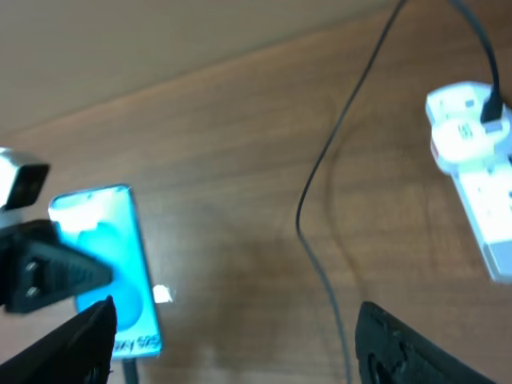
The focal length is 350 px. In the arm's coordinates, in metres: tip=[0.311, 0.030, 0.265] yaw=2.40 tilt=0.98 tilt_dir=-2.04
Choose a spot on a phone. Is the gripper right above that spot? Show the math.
Phone: at (93, 213)
Going straight down, the gripper lands at: (345, 361)
Gap right in the image ≈ -0.164 m
Gap up in the image ≈ 0.102 m
Image right, in the arm's axes = (cos(yaw), sin(yaw)) = (cos(2.40), sin(2.40)) = (-0.737, 0.675)
Image up, in the arm's axes = (-sin(yaw), cos(yaw)) = (-0.675, -0.737)
Move = gap right · image right + gap up · image up = -0.164 · (-0.737, 0.675) + 0.102 · (-0.675, -0.737) = (0.052, -0.186) m
Goal = tip + move = (0.311, 0.030) + (0.052, -0.186) = (0.363, -0.156) m
Distance to move = √(0.052² + (-0.186)²) = 0.193 m
Lined up (within 0.02 m)? 0.193 ≥ 0.02, so no
